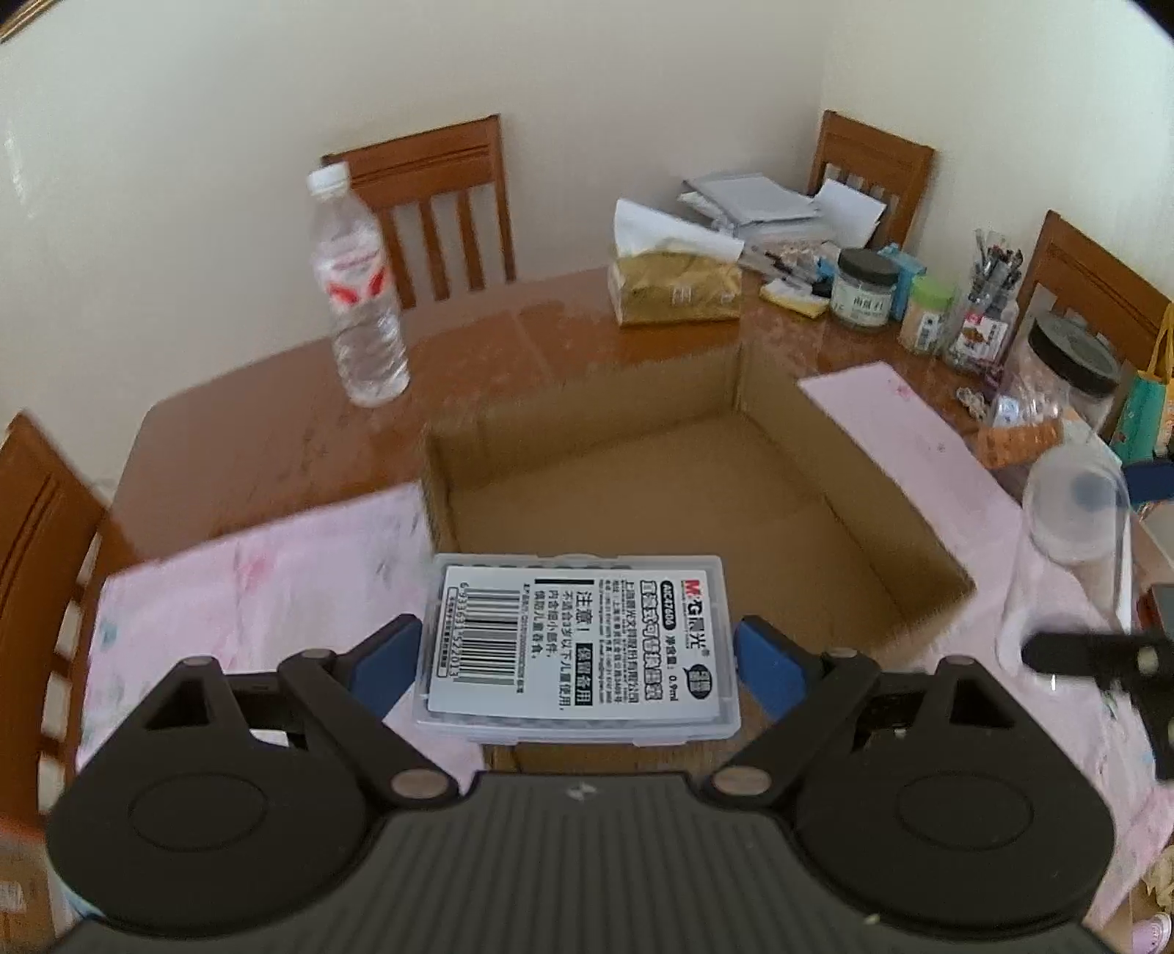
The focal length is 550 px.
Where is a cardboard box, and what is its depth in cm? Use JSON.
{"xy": [843, 456], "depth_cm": 31.8}
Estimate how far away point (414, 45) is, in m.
0.793
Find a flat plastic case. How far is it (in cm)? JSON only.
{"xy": [579, 638], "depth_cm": 14.0}
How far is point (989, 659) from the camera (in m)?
0.273
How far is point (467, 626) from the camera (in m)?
0.142
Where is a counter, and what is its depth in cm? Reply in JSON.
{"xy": [293, 434], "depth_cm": 46.1}
